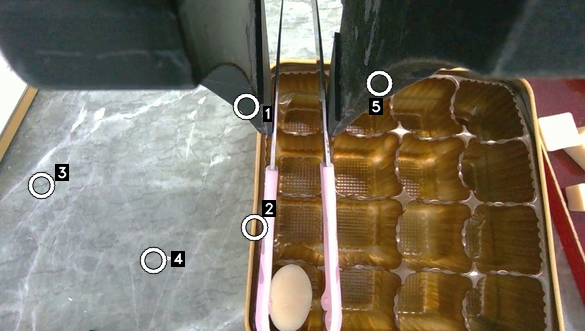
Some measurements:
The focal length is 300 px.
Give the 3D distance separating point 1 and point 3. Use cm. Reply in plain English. I'd say 23.2 cm.
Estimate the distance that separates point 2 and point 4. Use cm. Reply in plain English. About 10.2 cm, straight-line.
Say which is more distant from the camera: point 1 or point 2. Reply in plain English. Point 2 is deeper.
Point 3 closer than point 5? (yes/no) no
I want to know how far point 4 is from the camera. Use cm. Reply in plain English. It's about 22.7 cm away.
